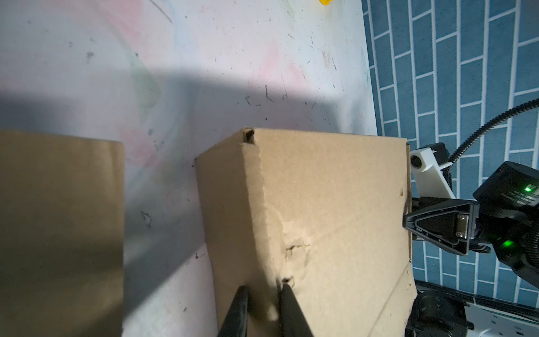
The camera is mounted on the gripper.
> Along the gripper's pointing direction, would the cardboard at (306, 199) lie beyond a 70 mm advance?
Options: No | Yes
No
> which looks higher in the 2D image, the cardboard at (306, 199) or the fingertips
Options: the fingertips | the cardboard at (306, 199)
the cardboard at (306, 199)
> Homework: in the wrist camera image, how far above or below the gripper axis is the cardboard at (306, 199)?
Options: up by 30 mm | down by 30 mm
up by 30 mm
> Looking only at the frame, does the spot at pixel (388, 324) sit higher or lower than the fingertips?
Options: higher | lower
lower
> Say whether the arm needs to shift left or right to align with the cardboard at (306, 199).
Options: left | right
right
